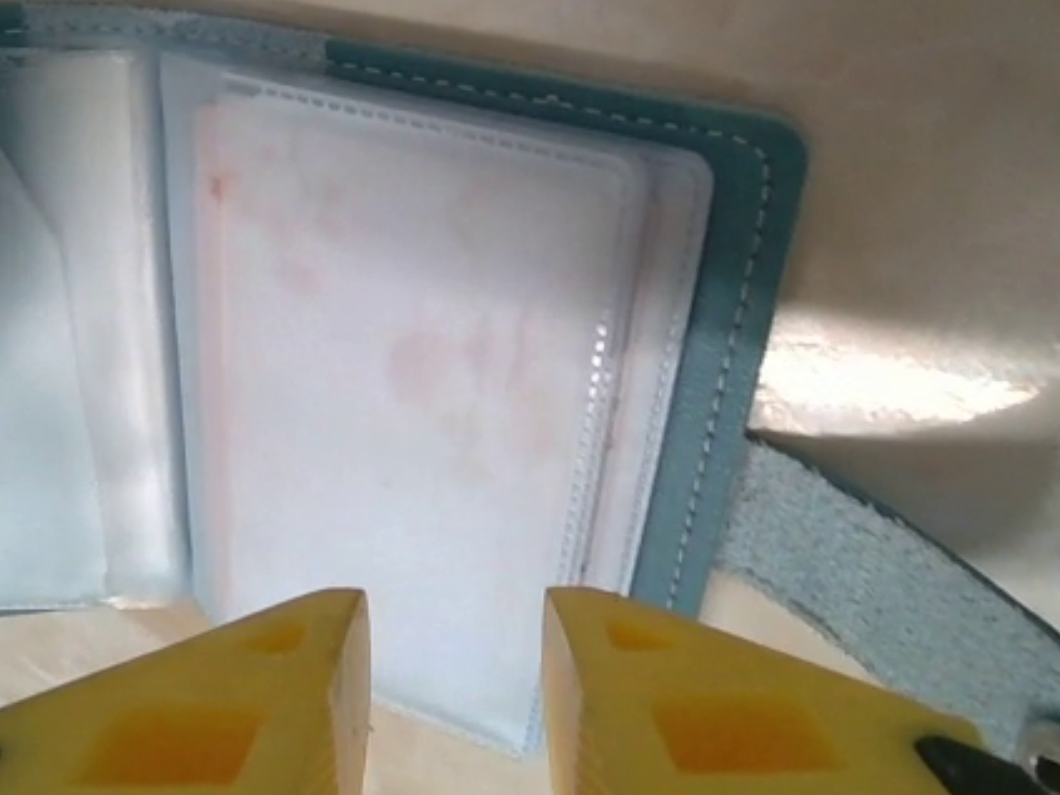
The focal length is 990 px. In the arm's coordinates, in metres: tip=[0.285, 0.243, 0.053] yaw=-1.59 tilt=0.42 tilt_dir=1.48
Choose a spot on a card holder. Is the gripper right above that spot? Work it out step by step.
Card holder: pixel (246, 314)
Spot straight below the gripper: (569, 439)
Error right in the image ≈ -0.044 m
Error up in the image ≈ 0.009 m
Image right, in the arm's axes = (cos(yaw), sin(yaw)) = (cos(-1.59), sin(-1.59)) = (-0.019, -1.000)
Image up, in the arm's axes = (-sin(yaw), cos(yaw)) = (1.000, -0.019)
Move = error right * image right + error up * image up = -0.044 * (-0.019, -1.000) + 0.009 * (1.000, -0.019) = (0.010, 0.044) m
Target = tip + move = (0.285, 0.243) + (0.010, 0.044) = (0.295, 0.287) m
Length of the move = sqrt(0.010^2 + 0.044^2) = 0.045 m
Lined up (within 0.02 m)? 0.045 >= 0.02, so no
